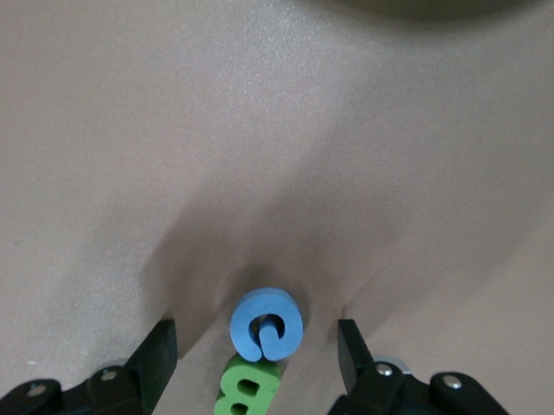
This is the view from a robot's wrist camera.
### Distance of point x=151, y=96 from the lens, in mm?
Roughly 134 mm.

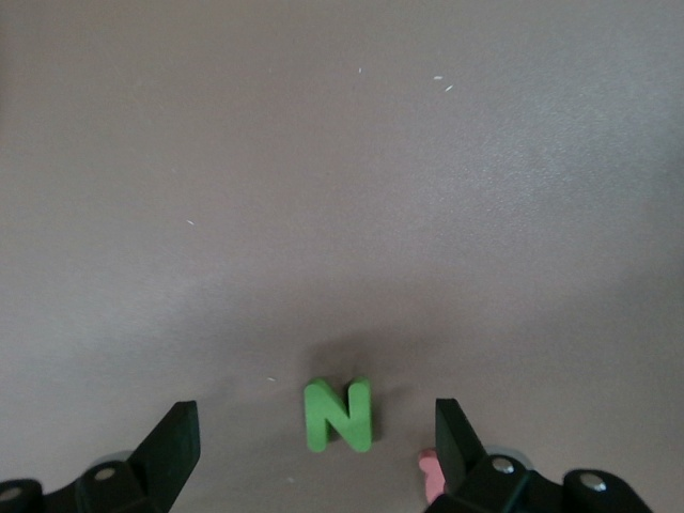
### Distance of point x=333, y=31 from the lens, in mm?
Roughly 194 mm.

